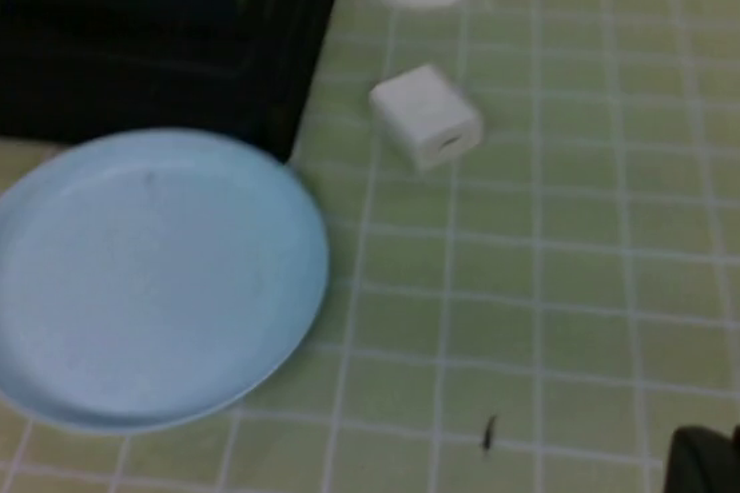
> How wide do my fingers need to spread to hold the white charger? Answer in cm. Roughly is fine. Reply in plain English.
5 centimeters
